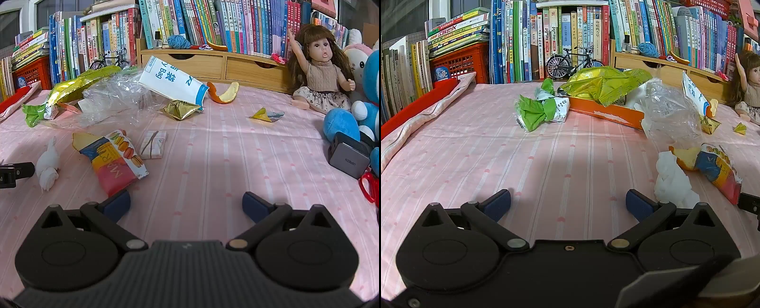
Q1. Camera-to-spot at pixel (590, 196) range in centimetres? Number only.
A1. 16

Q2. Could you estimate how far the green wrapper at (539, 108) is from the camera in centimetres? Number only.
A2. 24

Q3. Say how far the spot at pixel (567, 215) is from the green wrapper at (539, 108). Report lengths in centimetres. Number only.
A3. 16

